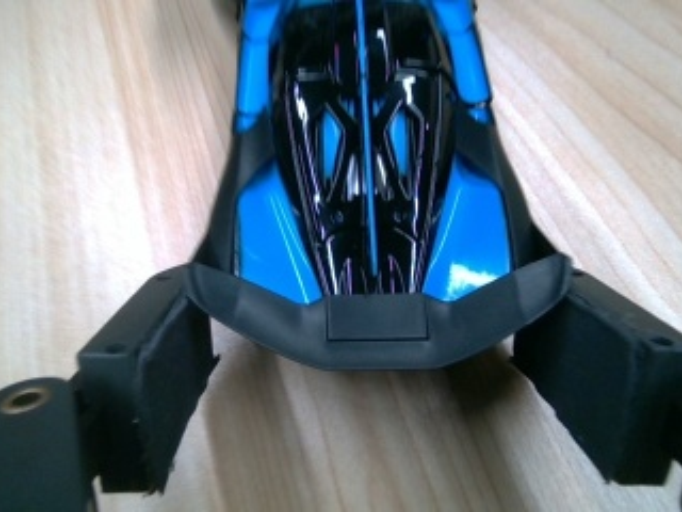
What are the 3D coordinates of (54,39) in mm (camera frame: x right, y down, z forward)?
(-101, -76, 158)

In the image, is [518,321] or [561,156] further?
[561,156]

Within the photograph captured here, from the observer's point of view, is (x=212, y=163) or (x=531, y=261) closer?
(x=531, y=261)

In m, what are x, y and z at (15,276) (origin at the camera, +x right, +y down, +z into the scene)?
(-0.087, 0.005, 0.119)

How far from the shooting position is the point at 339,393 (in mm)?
106

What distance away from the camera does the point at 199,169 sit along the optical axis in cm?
13.3

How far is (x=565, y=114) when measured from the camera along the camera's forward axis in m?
0.140

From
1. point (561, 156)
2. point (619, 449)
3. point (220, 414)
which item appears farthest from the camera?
point (561, 156)

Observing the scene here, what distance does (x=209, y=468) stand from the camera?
99 mm

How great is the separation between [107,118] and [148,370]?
0.354 ft

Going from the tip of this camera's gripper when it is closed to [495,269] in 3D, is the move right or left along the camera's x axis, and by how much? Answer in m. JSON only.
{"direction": "right", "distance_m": 0.023}

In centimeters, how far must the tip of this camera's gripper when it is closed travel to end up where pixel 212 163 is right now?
6.0

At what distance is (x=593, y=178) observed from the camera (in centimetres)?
13.0

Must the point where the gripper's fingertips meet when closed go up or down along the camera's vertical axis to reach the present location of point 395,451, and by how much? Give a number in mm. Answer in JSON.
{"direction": "down", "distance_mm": 34}

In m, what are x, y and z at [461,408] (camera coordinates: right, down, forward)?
(0.027, 0.034, 0.104)

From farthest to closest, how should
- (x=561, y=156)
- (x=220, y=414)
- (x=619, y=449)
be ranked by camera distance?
(x=561, y=156) → (x=220, y=414) → (x=619, y=449)

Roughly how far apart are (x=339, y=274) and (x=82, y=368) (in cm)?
4.4

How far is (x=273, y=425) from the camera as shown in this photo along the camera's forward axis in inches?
4.06

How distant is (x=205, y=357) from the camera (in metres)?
0.088

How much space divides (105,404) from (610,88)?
0.158 metres

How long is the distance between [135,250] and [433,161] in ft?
0.269

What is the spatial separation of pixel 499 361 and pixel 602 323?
40 mm

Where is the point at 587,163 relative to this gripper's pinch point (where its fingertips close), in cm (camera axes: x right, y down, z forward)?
(6.4, -3.5, 2.0)

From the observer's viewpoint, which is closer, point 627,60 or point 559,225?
point 559,225

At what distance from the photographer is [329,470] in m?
0.099

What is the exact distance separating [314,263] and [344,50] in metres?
0.043

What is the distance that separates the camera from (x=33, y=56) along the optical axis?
0.506 feet
